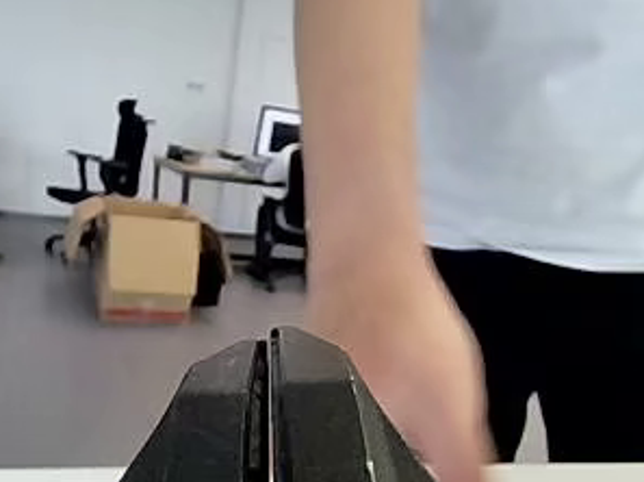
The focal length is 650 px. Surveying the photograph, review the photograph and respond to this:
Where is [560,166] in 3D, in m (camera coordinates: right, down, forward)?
(0.192, -0.058, 0.591)

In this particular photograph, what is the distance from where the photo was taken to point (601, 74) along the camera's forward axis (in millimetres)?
564

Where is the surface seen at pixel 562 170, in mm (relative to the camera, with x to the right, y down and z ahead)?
(194, -54, 592)

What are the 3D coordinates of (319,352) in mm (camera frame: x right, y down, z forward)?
(0, 14, 83)

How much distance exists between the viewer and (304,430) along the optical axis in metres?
0.067

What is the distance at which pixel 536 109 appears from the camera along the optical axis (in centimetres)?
57.5

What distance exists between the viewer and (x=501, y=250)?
64.0cm

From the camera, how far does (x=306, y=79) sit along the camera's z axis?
0.365 metres

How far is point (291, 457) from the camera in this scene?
6.3 centimetres

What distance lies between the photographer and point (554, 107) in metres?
0.573

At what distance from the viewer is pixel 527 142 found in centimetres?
58.6

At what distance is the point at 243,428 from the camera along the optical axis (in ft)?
0.228
